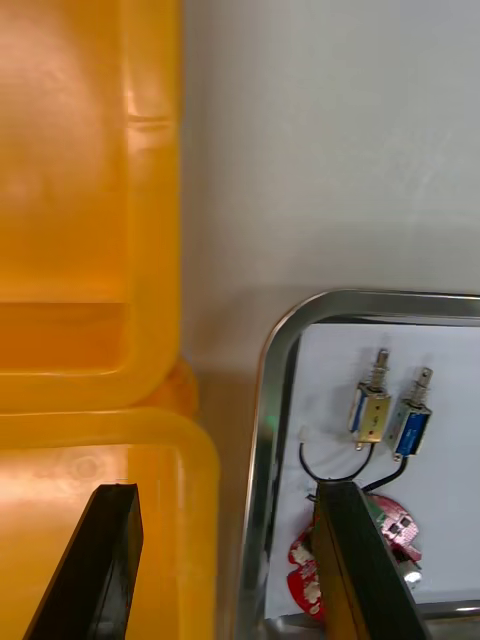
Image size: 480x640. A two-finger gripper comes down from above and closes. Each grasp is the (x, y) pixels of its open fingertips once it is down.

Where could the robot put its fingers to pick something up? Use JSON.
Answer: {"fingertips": [[382, 471], [432, 359]]}

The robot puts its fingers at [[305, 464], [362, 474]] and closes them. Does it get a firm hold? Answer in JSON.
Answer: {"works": false, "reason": "misses"}

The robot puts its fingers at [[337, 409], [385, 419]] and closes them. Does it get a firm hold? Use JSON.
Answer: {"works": true}

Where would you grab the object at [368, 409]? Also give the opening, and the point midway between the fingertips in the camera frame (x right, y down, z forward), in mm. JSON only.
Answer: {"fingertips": [[336, 392], [394, 407]], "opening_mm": 38, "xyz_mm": [76, 51, 220]}

